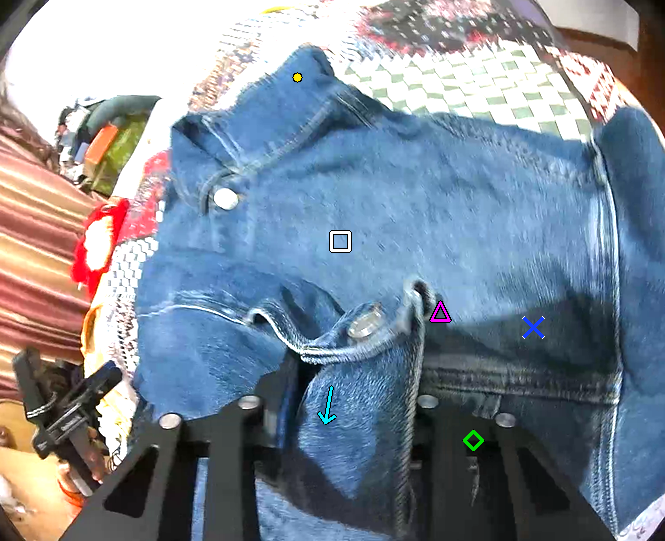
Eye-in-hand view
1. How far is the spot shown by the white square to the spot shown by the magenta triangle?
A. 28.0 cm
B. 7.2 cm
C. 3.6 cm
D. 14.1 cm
B
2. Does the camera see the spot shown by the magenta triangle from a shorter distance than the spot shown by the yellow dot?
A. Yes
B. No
A
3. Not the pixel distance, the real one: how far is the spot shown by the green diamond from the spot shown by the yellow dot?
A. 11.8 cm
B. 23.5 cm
B
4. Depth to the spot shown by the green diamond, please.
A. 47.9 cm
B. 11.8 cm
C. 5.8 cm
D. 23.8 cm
C
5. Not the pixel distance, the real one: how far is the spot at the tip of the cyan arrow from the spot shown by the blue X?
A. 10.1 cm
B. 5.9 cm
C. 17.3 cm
A
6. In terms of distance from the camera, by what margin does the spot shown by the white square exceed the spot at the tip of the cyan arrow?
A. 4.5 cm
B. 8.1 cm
B
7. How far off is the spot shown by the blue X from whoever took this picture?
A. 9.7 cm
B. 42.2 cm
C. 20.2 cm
A
